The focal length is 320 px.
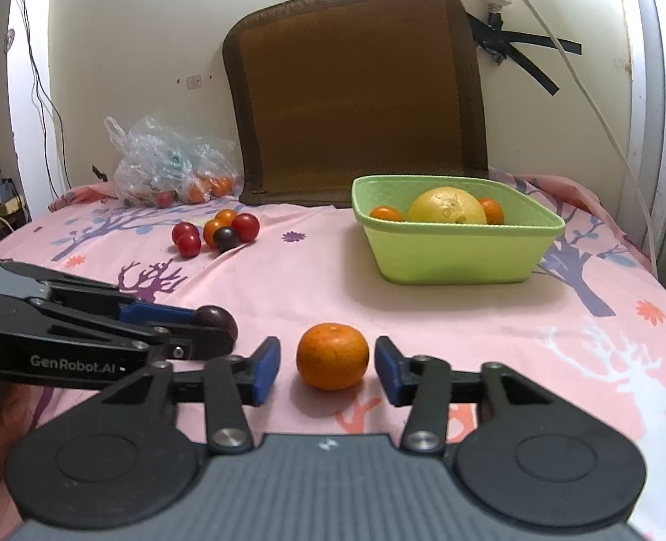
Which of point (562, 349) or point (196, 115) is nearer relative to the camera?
point (562, 349)

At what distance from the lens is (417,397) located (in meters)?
0.074

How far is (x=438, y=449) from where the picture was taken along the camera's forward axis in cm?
5.4

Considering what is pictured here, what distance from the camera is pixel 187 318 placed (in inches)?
7.05

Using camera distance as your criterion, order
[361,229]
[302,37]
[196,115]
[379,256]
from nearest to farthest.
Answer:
[379,256] < [361,229] < [302,37] < [196,115]

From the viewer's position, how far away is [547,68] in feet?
1.102

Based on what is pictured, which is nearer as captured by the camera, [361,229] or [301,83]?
[361,229]

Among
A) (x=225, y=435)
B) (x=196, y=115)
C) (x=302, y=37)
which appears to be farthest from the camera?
(x=196, y=115)

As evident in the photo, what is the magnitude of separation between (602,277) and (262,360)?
0.993 ft

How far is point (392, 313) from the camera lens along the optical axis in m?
0.215

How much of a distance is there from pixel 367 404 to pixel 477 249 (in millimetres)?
132

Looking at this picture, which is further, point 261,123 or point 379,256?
point 261,123

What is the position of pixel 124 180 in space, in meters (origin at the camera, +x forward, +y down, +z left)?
(0.476, -0.157, 0.365)

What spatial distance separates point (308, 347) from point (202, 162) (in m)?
0.497

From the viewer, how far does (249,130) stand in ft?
1.655

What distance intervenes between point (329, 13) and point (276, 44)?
97 mm

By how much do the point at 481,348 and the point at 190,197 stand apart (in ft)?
1.624

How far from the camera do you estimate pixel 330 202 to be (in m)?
0.446

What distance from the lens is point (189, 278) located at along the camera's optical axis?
9.91 inches

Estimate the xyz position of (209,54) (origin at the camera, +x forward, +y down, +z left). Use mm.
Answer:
(458, -382, 216)

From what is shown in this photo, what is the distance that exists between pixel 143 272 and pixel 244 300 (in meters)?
0.133

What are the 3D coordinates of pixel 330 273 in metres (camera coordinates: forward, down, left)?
(0.268, 0.002, 0.002)

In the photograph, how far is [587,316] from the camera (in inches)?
7.39
